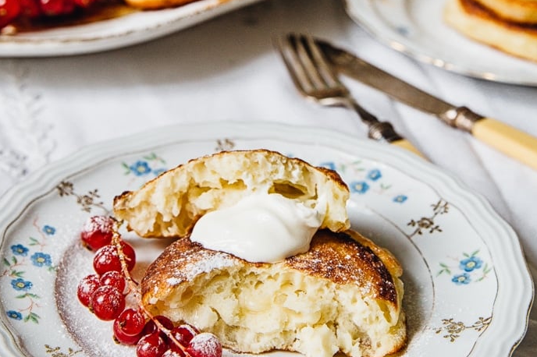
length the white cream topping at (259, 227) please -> 46 mm.
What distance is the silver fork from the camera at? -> 690 mm.
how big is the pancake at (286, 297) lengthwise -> 91 mm.
